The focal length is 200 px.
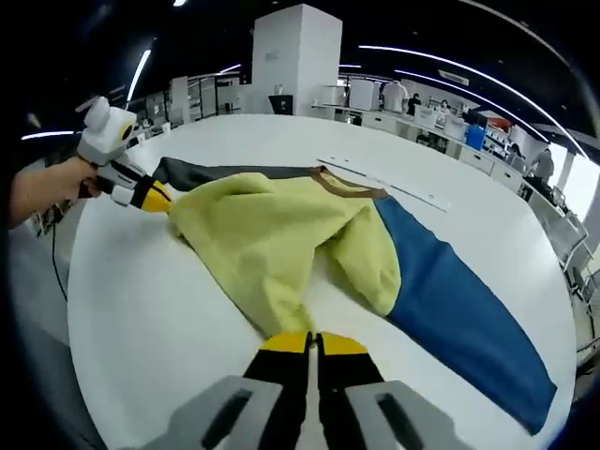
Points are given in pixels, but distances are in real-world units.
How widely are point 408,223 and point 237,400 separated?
275mm

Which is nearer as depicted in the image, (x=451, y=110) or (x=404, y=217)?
(x=404, y=217)

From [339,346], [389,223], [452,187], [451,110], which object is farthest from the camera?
[451,110]

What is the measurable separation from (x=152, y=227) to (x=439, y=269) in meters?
0.395

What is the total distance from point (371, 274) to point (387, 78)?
6376 millimetres

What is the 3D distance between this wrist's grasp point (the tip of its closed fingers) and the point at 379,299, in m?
0.058

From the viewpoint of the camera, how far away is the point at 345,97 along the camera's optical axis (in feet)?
6.634

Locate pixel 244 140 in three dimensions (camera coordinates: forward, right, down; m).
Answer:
(0.571, -0.221, -0.332)

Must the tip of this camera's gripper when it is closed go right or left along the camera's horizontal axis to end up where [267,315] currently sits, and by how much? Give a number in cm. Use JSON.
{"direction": "left", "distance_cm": 4.2}

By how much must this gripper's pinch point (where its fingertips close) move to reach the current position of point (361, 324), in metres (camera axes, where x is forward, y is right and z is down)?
(0.023, 0.031, 0.015)

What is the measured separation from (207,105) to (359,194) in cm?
646.9

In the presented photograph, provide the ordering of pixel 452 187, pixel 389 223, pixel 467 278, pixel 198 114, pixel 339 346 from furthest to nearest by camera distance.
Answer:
1. pixel 198 114
2. pixel 452 187
3. pixel 389 223
4. pixel 467 278
5. pixel 339 346

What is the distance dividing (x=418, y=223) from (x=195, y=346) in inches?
12.01

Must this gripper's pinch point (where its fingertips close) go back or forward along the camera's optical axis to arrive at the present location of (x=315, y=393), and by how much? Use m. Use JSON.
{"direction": "back", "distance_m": 0.021}

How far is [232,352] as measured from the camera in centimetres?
12.5

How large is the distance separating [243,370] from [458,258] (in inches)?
10.73

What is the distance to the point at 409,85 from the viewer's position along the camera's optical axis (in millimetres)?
4064

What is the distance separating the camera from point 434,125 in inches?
60.99

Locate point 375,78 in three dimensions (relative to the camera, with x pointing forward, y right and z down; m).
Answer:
(4.089, 1.883, -4.707)

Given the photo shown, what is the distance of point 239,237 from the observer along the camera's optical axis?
184 millimetres

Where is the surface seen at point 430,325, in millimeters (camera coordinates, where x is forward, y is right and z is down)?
(142, 108, 77)

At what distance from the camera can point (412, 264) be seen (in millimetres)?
197

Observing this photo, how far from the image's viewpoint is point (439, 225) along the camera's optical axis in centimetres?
26.4

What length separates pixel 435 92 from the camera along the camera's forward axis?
371.7 cm

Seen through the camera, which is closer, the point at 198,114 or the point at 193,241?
the point at 193,241

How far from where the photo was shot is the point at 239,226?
0.186 metres

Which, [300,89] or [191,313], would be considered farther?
[300,89]
